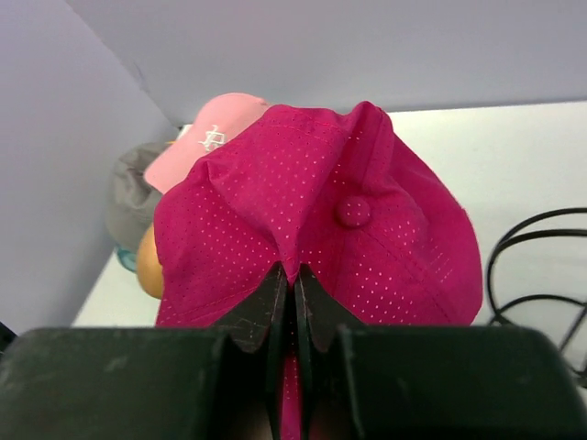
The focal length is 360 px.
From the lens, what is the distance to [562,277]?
423 millimetres

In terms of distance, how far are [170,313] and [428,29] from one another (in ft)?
1.790

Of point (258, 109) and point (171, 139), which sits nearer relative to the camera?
point (258, 109)

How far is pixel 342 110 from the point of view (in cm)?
71.9

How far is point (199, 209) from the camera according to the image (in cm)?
15.6

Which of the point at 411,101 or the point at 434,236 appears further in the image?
the point at 411,101

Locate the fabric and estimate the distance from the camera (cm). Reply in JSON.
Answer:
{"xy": [290, 227], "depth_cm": 12.8}

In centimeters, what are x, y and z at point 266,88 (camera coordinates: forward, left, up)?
(73.2, 5.1, 26.5)

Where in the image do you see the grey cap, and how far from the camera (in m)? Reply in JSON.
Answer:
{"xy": [129, 196], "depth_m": 0.546}

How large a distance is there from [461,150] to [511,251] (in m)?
0.185

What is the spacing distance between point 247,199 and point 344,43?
0.534 metres

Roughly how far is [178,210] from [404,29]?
514mm

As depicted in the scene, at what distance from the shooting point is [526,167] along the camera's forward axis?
0.512 m

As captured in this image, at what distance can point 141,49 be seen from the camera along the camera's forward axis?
743 mm

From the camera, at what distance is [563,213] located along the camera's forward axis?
0.460 meters

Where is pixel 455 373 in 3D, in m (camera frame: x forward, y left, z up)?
(0.031, -0.014, -0.013)

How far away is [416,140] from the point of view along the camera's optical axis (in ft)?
2.008

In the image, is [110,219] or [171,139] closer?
[110,219]

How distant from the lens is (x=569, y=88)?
0.528m

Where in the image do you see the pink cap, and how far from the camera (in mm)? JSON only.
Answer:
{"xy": [215, 137], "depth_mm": 570}
